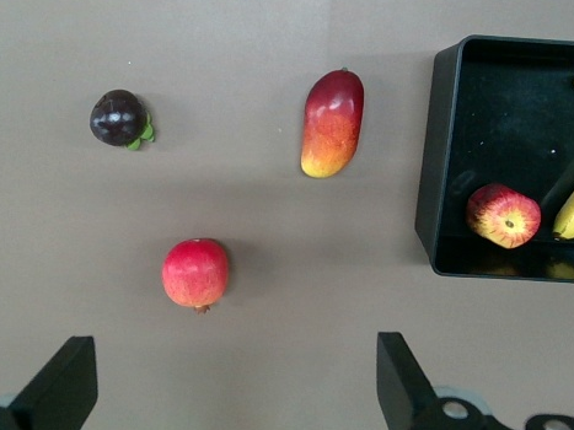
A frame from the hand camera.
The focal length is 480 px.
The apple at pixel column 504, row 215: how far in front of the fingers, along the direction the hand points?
0.35 meters
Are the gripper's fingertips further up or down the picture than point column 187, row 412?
up
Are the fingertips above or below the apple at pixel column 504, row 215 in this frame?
below
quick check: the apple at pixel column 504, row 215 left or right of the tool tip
right
